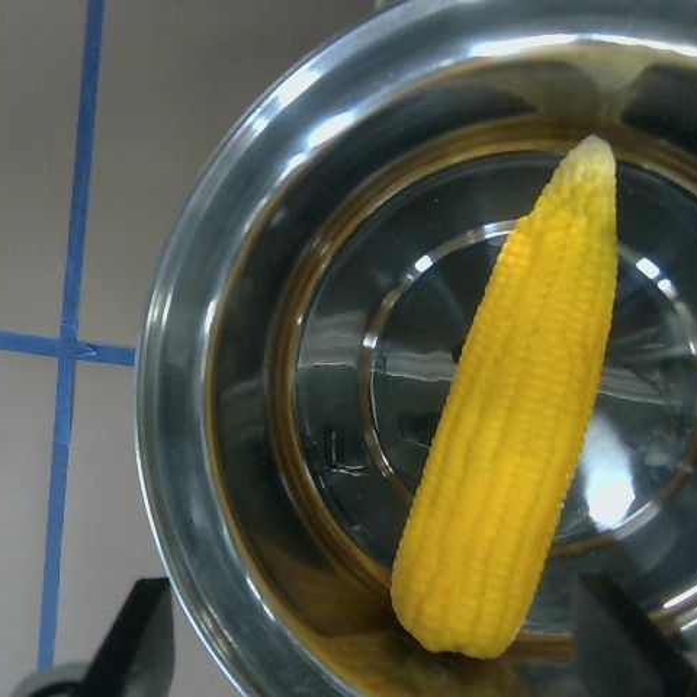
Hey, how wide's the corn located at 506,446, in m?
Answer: 0.045 meters
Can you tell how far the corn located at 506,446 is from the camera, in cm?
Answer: 21.3 centimeters
